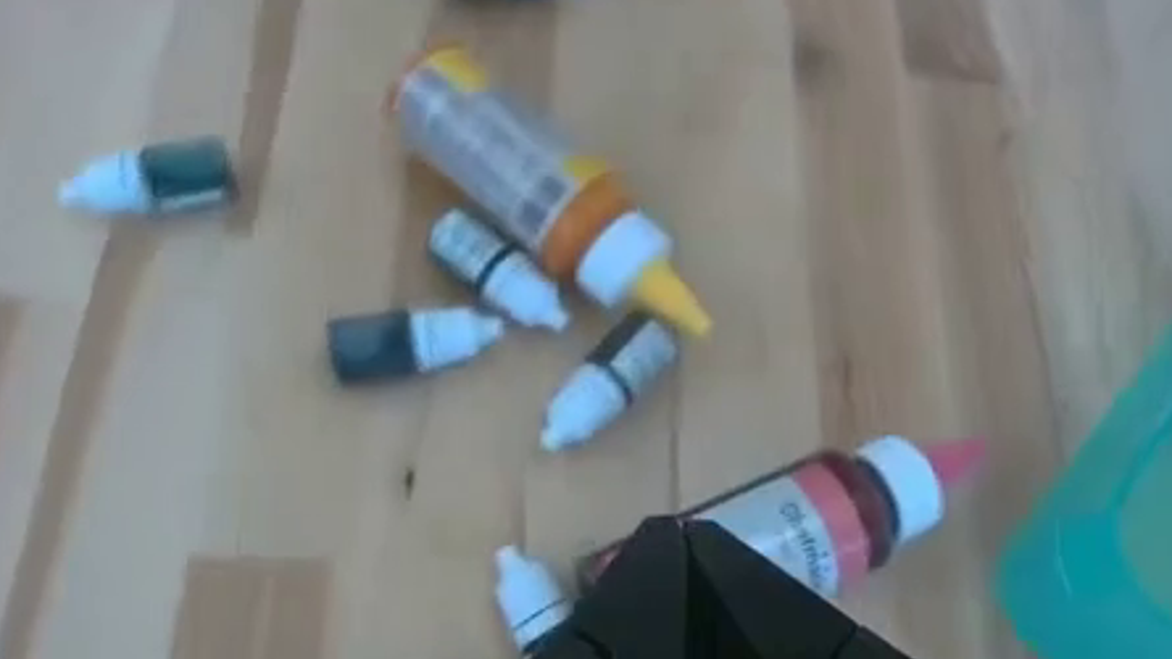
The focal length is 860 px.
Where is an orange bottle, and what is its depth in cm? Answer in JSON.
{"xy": [546, 188], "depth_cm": 24.5}
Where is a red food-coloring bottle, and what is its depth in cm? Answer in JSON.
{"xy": [838, 507], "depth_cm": 21.6}
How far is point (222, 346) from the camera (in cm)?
25.2
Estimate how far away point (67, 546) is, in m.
0.227
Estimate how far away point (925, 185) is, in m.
0.299
